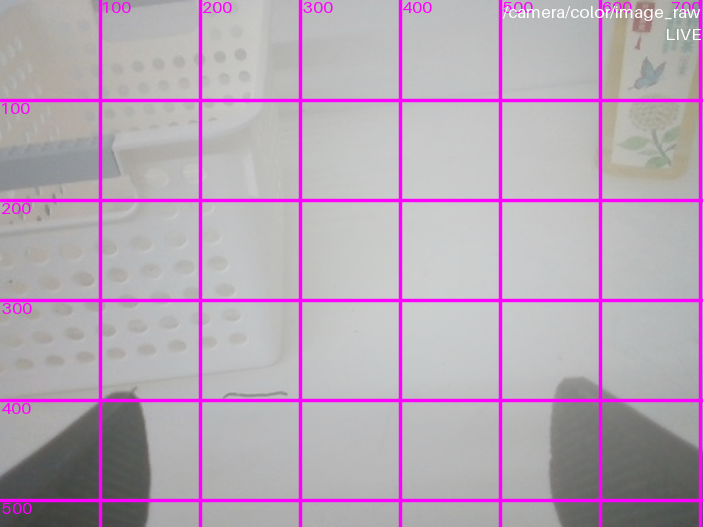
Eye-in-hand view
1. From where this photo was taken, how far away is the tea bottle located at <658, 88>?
413mm.
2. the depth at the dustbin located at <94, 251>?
272mm.
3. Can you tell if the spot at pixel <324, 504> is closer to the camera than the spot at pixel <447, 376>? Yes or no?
Yes.
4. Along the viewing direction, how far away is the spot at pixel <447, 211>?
453mm.
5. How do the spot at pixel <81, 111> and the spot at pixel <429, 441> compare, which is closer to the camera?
The spot at pixel <429, 441>.
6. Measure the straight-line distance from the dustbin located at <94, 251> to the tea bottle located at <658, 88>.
341mm.
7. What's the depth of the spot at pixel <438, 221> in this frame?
443mm.
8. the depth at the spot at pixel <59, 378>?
320mm.
